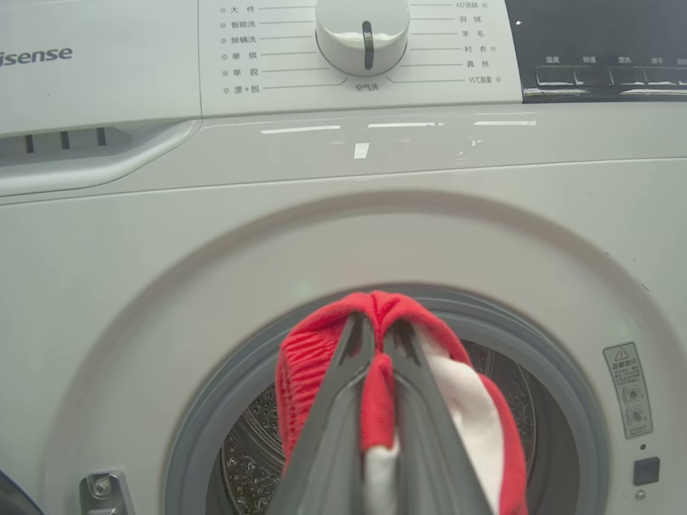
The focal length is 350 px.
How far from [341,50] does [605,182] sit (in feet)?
0.575

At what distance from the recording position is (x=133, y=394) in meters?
0.200

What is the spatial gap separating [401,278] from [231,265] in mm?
97

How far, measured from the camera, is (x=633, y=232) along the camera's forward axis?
0.201 metres

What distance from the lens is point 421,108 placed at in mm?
202

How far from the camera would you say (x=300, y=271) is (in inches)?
7.97

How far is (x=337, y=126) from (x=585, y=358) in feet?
0.702

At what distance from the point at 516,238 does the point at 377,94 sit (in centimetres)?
11.6

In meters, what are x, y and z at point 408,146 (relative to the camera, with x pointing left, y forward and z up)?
(-0.038, 0.202, 0.064)

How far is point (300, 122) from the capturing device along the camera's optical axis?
0.201 metres

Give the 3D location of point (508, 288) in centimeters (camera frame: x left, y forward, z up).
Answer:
(-10.1, 20.6, -1.9)

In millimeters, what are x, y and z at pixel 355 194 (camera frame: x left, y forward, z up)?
(-7, 197, 35)

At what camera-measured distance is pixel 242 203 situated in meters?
0.196

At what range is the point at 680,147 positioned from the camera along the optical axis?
203mm

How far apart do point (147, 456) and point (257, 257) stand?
13.5 centimetres

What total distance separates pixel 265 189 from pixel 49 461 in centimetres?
19.6

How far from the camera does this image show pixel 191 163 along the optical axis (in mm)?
197

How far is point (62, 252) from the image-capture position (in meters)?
0.200
